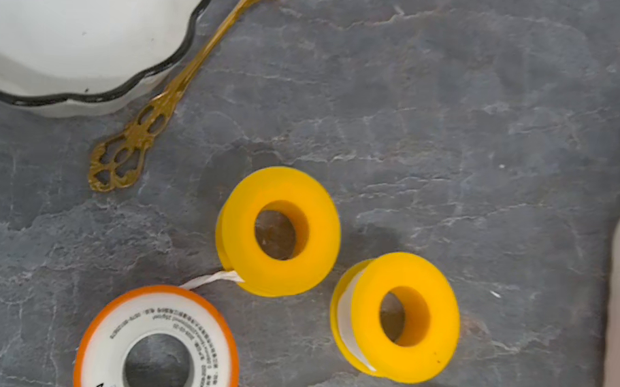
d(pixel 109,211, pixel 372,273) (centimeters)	13.3
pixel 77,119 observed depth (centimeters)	21.7
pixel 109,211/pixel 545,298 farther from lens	pixel 545,298
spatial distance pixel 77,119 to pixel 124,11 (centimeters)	5.8
